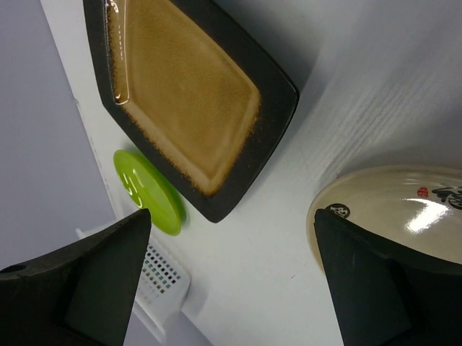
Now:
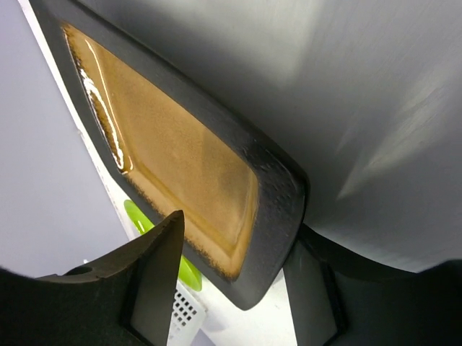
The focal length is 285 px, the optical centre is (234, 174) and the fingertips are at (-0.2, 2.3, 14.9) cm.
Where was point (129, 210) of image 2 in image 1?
[117, 163]
